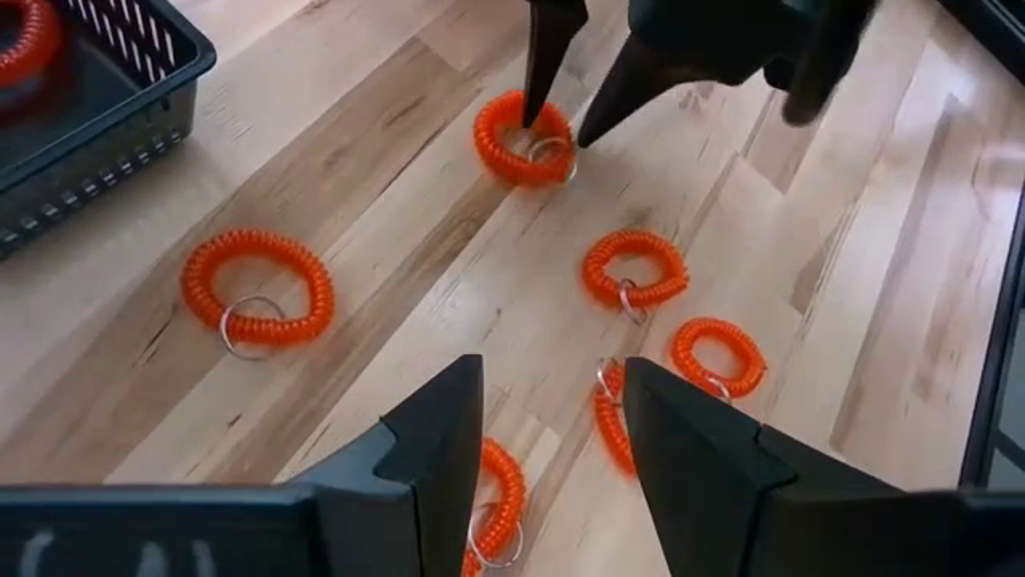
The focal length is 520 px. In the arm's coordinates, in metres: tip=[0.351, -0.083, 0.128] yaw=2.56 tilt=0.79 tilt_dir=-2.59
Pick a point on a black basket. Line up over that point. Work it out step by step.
Black basket: pixel (125, 114)
Where the gripper would land: (425, 432)
Offset right in the image: about -0.113 m
Offset up in the image: about 0.088 m
Image right, in the arm's axes = (cos(yaw), sin(yaw)) = (cos(2.56), sin(2.56)) = (-0.836, 0.549)
Image up, in the arm's axes = (-sin(yaw), cos(yaw)) = (-0.549, -0.836)
Move = offset right * image right + offset up * image up = -0.113 * (-0.836, 0.549) + 0.088 * (-0.549, -0.836) = (0.046, -0.136) m
New position = tip + move = (0.351, -0.083) + (0.046, -0.136) = (0.397, -0.219) m
Distance to move = sqrt(0.046^2 + (-0.136)^2) = 0.144 m
Already lined up (within 0.02 m)? 0.144 >= 0.02, so no
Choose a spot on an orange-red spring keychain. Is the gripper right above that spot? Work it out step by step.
Orange-red spring keychain: pixel (486, 544)
Where the gripper would land: (425, 432)
Offset right in the image: about 0.026 m
Offset up in the image: about -0.044 m
Image right, in the arm's axes = (cos(yaw), sin(yaw)) = (cos(2.56), sin(2.56)) = (-0.836, 0.549)
Image up, in the arm's axes = (-sin(yaw), cos(yaw)) = (-0.549, -0.836)
Move = offset right * image right + offset up * image up = 0.026 * (-0.836, 0.549) + (-0.044) * (-0.549, -0.836) = (0.002, 0.051) m
New position = tip + move = (0.351, -0.083) + (0.002, 0.051) = (0.353, -0.032) m
Distance to move = sqrt(0.002^2 + 0.051^2) = 0.051 m
Lined up (within 0.02 m)? 0.051 >= 0.02, so no
